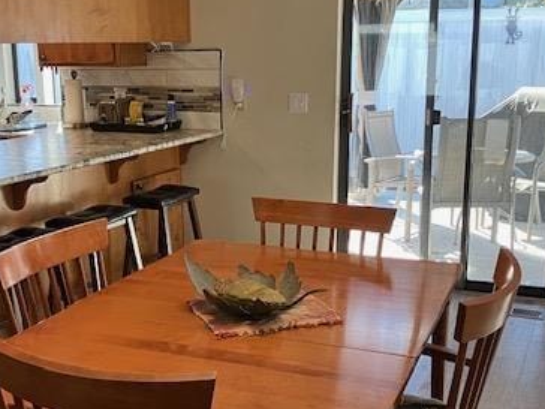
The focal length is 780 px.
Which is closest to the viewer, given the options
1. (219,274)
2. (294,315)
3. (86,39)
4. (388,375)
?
(388,375)

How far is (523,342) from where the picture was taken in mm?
3947

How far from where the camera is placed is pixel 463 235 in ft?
15.8

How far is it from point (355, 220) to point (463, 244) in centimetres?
225

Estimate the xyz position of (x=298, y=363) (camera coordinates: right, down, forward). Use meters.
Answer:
(0.06, 0.35, 1.72)

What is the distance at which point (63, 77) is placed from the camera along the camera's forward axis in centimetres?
547

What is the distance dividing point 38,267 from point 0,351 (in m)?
0.84

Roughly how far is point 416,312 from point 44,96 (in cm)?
513

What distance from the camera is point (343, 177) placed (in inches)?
199

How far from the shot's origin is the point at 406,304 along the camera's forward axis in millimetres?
2134

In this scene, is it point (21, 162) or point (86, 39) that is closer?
point (21, 162)

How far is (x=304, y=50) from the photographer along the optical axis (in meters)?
4.94

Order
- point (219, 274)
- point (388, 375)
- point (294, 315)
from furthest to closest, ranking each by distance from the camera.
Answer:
point (219, 274) → point (294, 315) → point (388, 375)

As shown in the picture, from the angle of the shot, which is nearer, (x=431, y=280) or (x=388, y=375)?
(x=388, y=375)

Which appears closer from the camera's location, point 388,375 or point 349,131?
point 388,375

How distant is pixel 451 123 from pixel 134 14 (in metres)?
2.03

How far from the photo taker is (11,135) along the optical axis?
515 cm

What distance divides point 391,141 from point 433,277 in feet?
8.69

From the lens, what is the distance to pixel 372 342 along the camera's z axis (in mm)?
1853

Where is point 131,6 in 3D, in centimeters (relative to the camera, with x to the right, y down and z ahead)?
(-85, -119, 477)

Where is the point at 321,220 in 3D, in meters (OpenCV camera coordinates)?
(0.17, 0.06, 2.82)

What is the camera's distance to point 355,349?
1.81 m

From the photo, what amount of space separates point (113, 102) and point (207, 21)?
85 cm
